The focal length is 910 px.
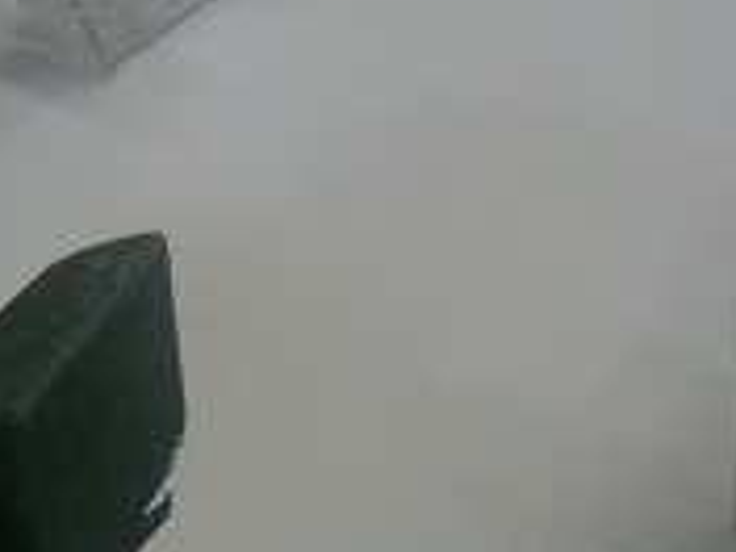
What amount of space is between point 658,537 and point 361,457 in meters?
0.074

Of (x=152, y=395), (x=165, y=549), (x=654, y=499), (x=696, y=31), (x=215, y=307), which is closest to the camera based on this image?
(x=152, y=395)

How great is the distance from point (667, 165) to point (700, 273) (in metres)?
0.049

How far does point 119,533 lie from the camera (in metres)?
0.086

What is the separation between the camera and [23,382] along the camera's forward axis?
0.073m

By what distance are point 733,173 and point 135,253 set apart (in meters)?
0.222

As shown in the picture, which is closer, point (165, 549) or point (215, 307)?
point (165, 549)

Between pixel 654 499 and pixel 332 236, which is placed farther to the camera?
pixel 332 236

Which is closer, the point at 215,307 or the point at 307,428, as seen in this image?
the point at 307,428

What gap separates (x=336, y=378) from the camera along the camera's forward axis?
249 millimetres

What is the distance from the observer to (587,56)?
334 millimetres

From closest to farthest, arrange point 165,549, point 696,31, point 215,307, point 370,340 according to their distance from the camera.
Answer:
point 165,549 → point 370,340 → point 215,307 → point 696,31

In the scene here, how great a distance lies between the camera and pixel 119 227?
1.054ft

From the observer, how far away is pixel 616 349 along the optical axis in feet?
0.764

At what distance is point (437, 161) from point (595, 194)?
2.27 inches

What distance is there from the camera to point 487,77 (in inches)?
13.33

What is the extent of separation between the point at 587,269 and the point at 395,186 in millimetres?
77

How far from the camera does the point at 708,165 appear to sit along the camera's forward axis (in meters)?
0.276

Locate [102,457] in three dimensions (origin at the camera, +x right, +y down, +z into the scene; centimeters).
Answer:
(-2.4, 1.6, 8.3)

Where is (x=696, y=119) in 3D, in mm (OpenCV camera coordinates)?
(108, -52, 293)

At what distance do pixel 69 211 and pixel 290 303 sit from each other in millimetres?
109

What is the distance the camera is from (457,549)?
20.3 centimetres

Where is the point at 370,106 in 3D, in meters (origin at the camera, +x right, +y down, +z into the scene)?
(0.002, -0.063, 0.342)
